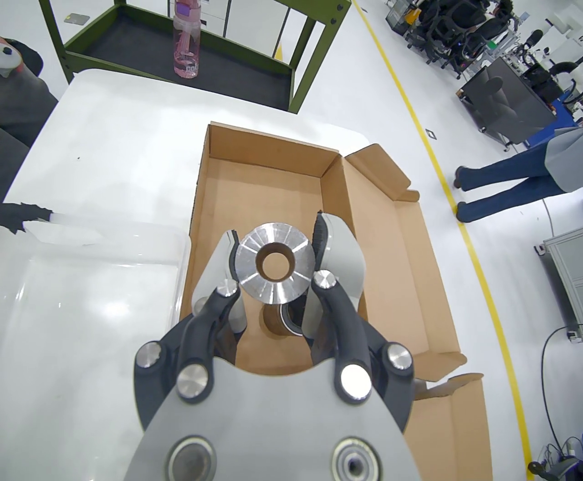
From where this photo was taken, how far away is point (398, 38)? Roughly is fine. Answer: About 10ft from the camera.
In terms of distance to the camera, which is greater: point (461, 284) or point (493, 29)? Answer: Point (493, 29) is further.
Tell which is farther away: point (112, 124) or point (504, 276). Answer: Point (504, 276) is farther.
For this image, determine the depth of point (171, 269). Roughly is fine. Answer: Roughly 1ft.
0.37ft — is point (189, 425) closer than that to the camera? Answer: yes
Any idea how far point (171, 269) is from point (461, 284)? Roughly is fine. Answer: The distance is about 6ft.
